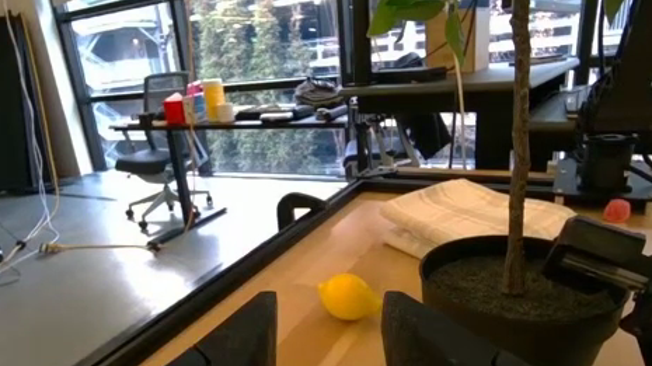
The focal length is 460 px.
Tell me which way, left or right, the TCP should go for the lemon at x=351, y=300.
right
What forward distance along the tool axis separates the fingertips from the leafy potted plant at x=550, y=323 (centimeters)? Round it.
12
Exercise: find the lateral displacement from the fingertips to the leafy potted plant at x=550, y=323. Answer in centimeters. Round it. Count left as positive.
-13
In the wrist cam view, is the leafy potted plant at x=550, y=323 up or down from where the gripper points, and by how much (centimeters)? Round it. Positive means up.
-7
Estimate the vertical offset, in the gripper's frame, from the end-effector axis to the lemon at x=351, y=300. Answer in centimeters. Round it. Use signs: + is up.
-15
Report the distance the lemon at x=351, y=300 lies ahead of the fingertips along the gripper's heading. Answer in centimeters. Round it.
28
